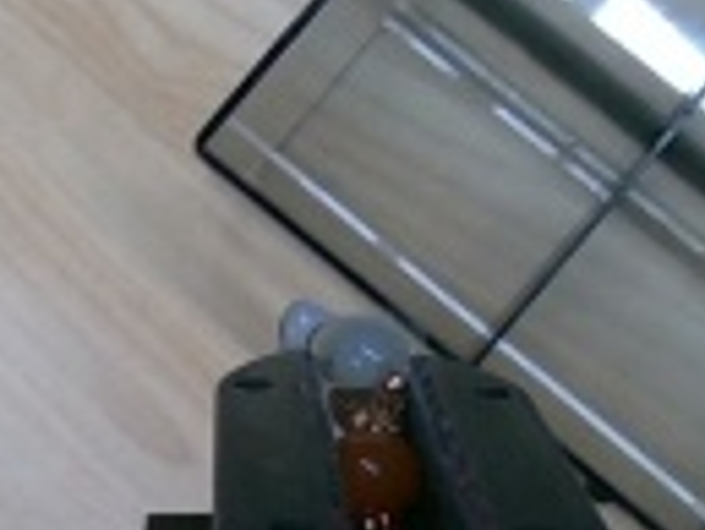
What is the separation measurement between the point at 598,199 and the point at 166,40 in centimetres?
9.6

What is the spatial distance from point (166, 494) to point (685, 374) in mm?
109

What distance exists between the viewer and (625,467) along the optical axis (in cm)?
24.2

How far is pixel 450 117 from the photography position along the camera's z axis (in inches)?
9.94

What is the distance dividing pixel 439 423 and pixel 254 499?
0.019 metres

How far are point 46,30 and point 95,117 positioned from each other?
0.072 feet

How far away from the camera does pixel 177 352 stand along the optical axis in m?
0.247

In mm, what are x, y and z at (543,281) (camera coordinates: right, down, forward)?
(38, 4, 248)

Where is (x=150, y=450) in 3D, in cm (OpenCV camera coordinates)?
(-4.2, 3.9, 24.3)

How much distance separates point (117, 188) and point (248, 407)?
0.161 meters

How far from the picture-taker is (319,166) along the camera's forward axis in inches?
9.90

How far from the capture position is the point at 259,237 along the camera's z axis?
25.0 cm

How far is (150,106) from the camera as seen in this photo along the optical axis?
0.254 m

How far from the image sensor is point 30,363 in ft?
0.809

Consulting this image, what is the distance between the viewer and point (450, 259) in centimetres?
24.8

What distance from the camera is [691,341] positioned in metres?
0.246

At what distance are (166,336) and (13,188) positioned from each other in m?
0.046

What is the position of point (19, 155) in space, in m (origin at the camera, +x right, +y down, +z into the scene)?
(-0.071, -0.023, 0.253)
